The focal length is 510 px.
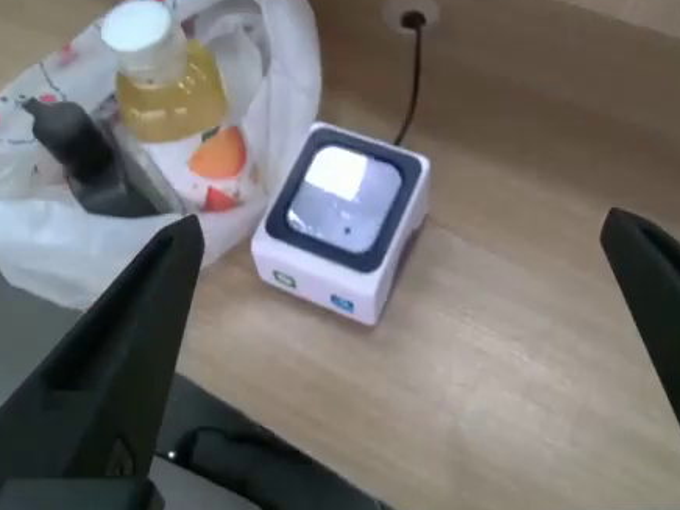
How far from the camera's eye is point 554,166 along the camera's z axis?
1.425ft

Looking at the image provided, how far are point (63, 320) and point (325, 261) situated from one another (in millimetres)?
1029

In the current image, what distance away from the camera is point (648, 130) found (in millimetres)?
451

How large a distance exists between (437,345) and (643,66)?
363 millimetres

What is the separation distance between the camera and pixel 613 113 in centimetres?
46.1

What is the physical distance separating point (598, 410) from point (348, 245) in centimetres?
20.6

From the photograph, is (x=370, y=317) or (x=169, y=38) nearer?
(x=169, y=38)

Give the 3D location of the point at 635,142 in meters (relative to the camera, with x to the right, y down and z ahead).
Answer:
(0.265, -0.101, 0.444)

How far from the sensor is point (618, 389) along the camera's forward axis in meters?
0.348

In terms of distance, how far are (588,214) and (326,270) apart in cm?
23.0

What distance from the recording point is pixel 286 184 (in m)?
0.363

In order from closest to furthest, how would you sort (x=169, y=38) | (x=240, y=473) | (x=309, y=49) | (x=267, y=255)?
(x=169, y=38)
(x=267, y=255)
(x=309, y=49)
(x=240, y=473)

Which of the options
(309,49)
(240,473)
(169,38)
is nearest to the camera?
(169,38)

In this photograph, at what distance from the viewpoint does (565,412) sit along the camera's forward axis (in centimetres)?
34.3

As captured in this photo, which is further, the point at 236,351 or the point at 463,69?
the point at 463,69

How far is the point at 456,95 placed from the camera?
1.568 feet

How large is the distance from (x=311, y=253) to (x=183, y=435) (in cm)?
81.8

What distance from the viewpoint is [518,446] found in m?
0.335

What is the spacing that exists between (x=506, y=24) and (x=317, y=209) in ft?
1.087

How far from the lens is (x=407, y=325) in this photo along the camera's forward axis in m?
0.376

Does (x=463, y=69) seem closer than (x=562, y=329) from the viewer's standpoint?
No

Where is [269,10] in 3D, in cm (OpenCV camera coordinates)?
(-6.3, -22.1, 46.2)

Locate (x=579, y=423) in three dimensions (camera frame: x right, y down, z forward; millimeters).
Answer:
(164, 115, 340)
